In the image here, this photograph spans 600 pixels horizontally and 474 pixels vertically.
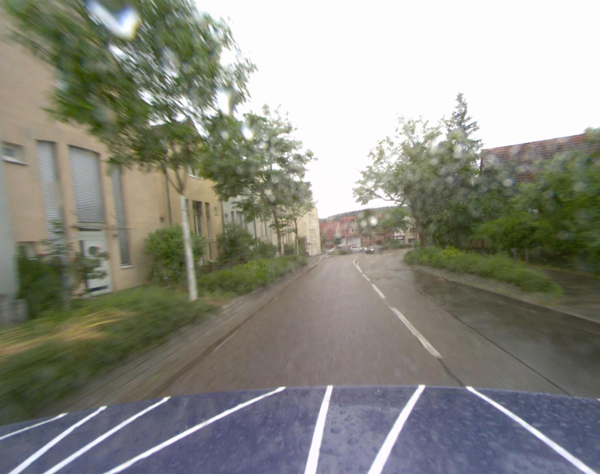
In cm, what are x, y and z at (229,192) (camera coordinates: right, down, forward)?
(-359, -233, 1507)

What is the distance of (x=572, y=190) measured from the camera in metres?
8.82

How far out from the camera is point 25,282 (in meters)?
6.55

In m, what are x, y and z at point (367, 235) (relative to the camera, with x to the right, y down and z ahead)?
(17.70, -0.46, 68.18)

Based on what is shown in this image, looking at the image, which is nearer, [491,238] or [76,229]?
[76,229]

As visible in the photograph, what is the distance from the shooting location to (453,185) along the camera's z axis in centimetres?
2395

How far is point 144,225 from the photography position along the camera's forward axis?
11955 millimetres

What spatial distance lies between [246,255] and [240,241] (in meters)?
1.16

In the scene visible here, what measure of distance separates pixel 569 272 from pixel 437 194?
63.9 feet

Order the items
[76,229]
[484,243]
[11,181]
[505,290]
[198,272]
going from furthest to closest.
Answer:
[484,243] → [198,272] → [76,229] → [11,181] → [505,290]

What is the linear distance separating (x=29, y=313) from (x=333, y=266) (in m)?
20.7

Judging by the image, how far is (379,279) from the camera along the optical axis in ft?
44.9

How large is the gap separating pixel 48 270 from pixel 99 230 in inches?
126

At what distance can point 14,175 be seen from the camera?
8.24 m

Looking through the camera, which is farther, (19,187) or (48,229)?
(48,229)

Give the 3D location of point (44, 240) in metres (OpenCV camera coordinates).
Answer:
(-7.17, 0.13, 8.68)

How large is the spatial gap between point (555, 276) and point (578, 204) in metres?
2.65

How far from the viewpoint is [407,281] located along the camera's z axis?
12277 mm

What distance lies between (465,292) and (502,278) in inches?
65.8

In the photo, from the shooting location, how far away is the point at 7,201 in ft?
26.4

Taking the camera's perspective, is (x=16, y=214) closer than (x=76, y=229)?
Yes

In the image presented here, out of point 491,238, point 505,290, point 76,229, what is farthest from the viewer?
point 491,238

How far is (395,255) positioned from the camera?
41.6 meters
